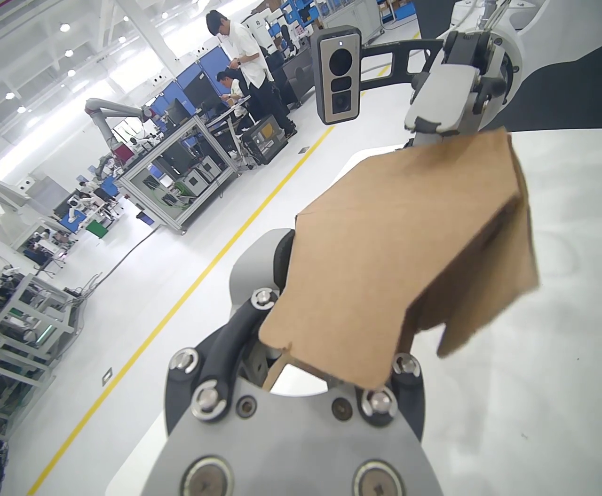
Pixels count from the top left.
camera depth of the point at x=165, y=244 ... 292 cm
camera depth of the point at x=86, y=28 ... 462 cm
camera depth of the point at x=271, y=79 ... 281 cm
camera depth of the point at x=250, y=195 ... 253 cm
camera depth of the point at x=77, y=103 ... 515 cm
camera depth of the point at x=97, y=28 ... 470 cm
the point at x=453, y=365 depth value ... 25 cm
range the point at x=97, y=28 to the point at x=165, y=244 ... 636 cm
